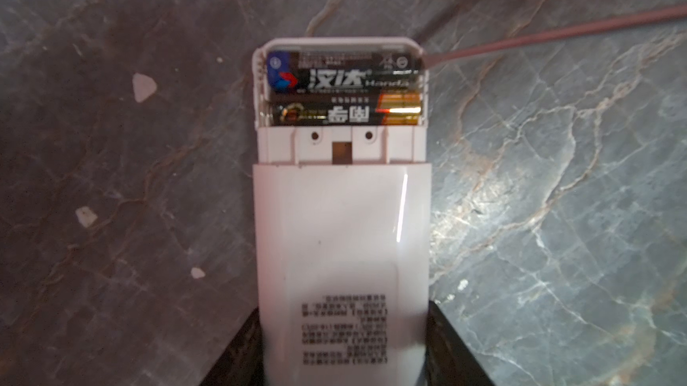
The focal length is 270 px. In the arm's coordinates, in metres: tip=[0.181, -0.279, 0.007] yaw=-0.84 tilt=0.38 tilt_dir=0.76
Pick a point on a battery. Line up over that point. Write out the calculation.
Battery: pixel (325, 72)
Spot straight below the gripper: (340, 322)
Error right in the image ≈ -0.004 m
Error up in the image ≈ 0.078 m
Image right, in the arm's axes = (cos(yaw), sin(yaw)) = (cos(-0.84), sin(-0.84)) = (0.667, -0.745)
Image up, in the arm's axes = (-sin(yaw), cos(yaw)) = (0.745, 0.667)
Move = error right * image right + error up * image up = -0.004 * (0.667, -0.745) + 0.078 * (0.745, 0.667) = (0.055, 0.055) m
New position = tip + move = (0.181, -0.279) + (0.055, 0.055) = (0.236, -0.224) m
Length of the move = sqrt(0.055^2 + 0.055^2) = 0.078 m
Lined up already (within 0.02 m)? 0.078 >= 0.02, so no
